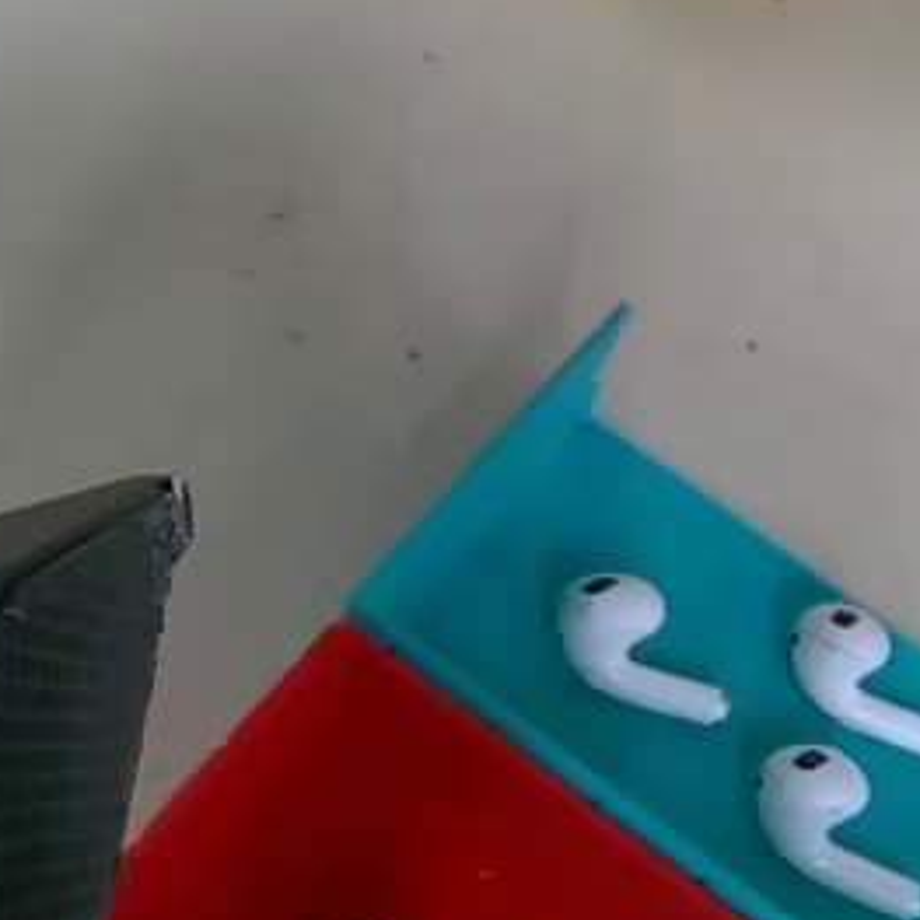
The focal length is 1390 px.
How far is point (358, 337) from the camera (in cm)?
25.5
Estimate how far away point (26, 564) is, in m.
0.077
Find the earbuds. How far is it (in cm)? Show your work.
Position in the image: (851, 785)
Endpoints: (787, 745), (868, 908)
Size in pixels = sqrt((868 - 787)^2 + (908 - 745)^2) = 182 px
True size: about 2.7 cm
Depth = focal length * true size / size in pixels = 1390 * 2.7 / 182 = 20.6 cm
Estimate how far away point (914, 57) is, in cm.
36.1
